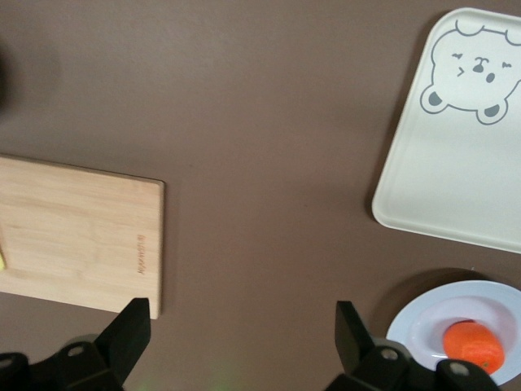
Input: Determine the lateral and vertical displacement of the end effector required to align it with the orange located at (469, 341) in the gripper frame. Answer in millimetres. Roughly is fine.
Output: 309 to the right, 170 down
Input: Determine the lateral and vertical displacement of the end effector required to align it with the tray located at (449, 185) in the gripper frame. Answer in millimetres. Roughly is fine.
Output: 256 to the right, 58 up
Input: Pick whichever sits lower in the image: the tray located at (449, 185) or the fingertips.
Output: the fingertips
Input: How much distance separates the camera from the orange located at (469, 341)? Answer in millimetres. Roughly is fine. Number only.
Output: 454
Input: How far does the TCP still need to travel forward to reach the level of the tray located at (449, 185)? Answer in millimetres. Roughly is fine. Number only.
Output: 255
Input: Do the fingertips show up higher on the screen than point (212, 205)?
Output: no
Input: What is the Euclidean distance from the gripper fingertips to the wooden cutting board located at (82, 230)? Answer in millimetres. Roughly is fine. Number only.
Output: 397
